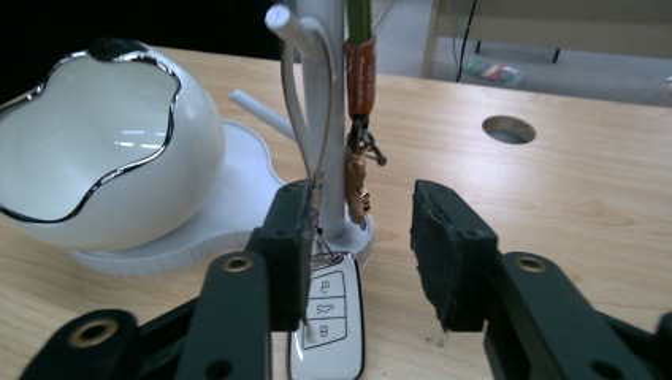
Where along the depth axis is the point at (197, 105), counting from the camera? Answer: Estimated at 7.9 inches.
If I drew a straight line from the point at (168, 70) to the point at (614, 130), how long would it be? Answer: Close to 15.3 inches.
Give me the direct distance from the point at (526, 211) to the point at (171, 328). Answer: My estimate is 10.3 inches.
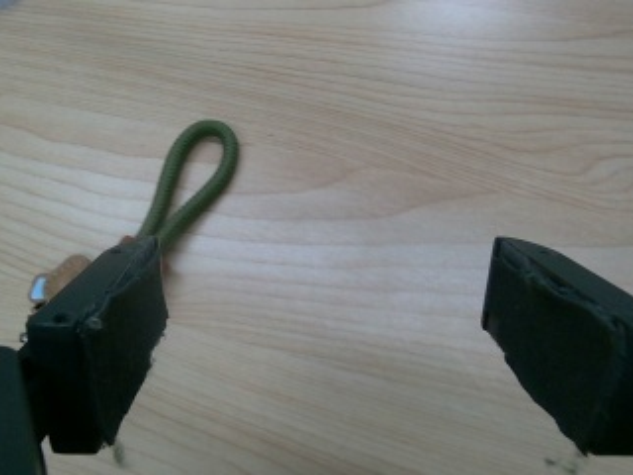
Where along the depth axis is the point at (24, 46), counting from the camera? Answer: Estimated at 8.6 inches.
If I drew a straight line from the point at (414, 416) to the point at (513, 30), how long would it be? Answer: Close to 7.2 inches.
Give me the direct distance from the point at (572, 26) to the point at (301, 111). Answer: My estimate is 5.3 inches.
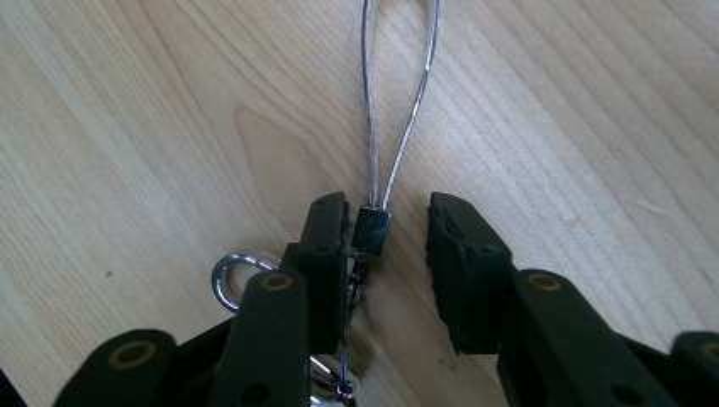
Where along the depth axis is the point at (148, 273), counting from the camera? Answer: Estimated at 4.9 inches.
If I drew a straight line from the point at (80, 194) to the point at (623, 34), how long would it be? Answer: Close to 7.1 inches.
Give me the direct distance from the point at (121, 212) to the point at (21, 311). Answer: My estimate is 2.0 inches.
